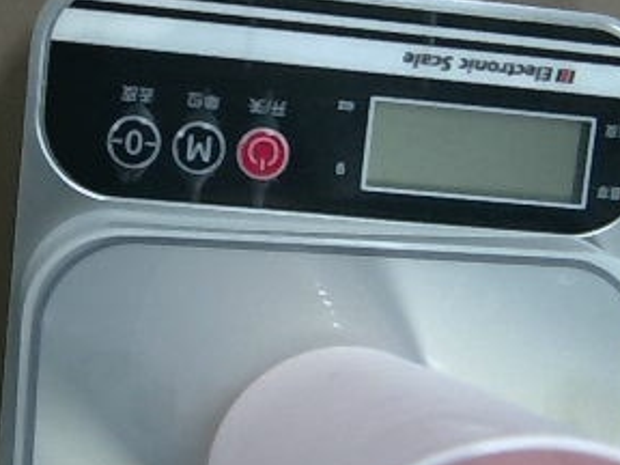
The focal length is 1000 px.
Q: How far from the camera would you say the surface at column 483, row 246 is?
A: Somewhere near 22.9 centimetres.
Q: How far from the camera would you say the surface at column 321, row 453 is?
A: Somewhere near 18.1 centimetres.
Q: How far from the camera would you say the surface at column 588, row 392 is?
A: Somewhere near 24.0 centimetres.
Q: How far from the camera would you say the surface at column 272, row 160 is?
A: Somewhere near 22.6 centimetres.
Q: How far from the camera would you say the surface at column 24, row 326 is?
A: Somewhere near 20.4 centimetres.
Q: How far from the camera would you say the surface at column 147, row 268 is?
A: Somewhere near 20.9 centimetres.
